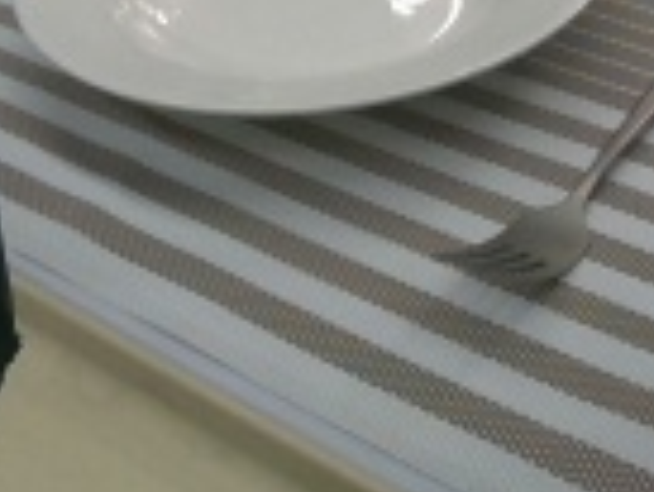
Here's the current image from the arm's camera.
depth at the fork at pixel (603, 169) = 31 cm
the fork at pixel (603, 169)–the surface at (260, 97) distance = 11 cm
viewer distance to the surface at (556, 45) = 37 cm
viewer distance to the surface at (126, 293) = 30 cm
